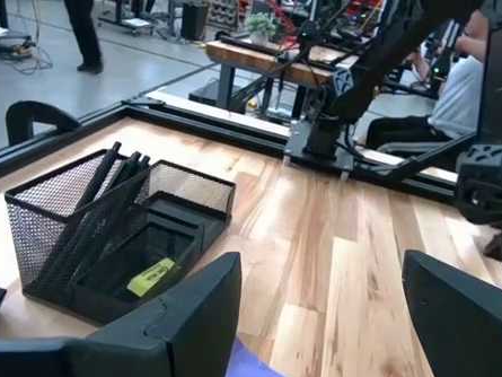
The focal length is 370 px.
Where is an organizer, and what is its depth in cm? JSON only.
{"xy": [151, 224], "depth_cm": 37.6}
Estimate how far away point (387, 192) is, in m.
0.66
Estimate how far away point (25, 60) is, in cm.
335.8
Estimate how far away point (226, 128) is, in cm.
72.9
